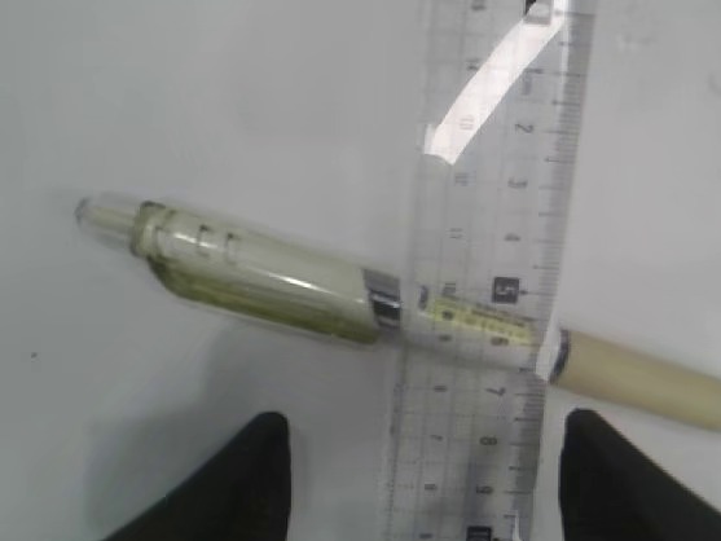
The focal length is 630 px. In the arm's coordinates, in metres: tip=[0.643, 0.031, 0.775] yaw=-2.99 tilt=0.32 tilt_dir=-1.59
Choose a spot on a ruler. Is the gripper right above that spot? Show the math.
Ruler: at (505, 78)
Spot straight below the gripper: (425, 445)
Offset right in the picture ≈ 0.014 m
Offset up in the picture ≈ 0.071 m
Picture right, in the arm's axes = (cos(yaw), sin(yaw)) = (cos(-2.99), sin(-2.99)) = (-0.989, -0.151)
Picture up, in the arm's axes = (-sin(yaw), cos(yaw)) = (0.151, -0.989)
Move = offset right * picture right + offset up * picture up = 0.014 * (-0.989, -0.151) + 0.071 * (0.151, -0.989) = (-0.003, -0.072) m
Target = tip + move = (0.643, 0.031) + (-0.003, -0.072) = (0.640, -0.041) m
Distance to move = sqrt((-0.003)^2 + (-0.072)^2) = 0.072 m
Lined up (within 0.02 m)? 0.072 >= 0.02, so no
